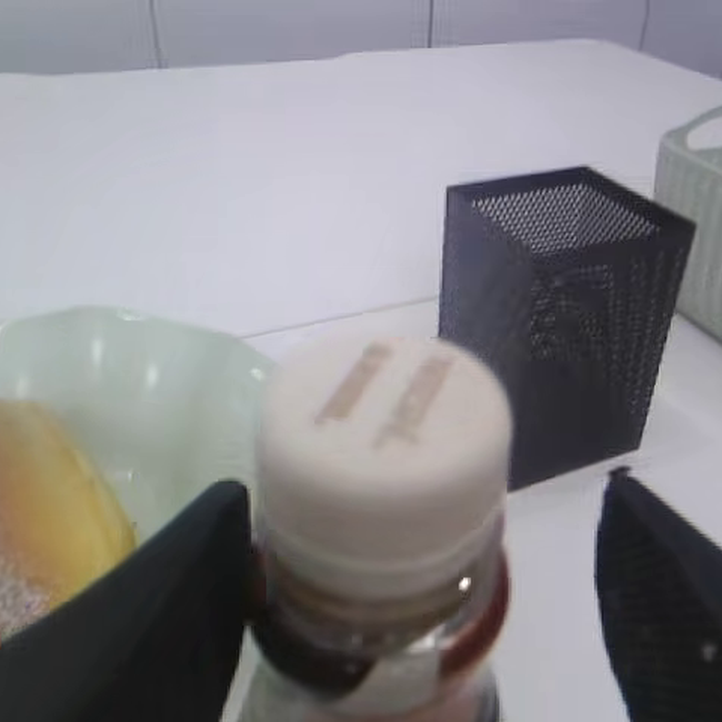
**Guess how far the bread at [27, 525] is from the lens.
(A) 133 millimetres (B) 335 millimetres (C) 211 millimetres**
(C) 211 millimetres

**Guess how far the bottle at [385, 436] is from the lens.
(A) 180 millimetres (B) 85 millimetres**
(B) 85 millimetres

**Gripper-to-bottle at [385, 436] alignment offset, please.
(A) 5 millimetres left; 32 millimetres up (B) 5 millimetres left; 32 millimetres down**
(A) 5 millimetres left; 32 millimetres up

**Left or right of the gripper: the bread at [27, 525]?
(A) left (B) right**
(A) left

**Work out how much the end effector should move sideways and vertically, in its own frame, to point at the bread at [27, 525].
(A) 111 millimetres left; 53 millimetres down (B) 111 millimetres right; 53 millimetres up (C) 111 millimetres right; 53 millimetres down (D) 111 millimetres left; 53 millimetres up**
(A) 111 millimetres left; 53 millimetres down

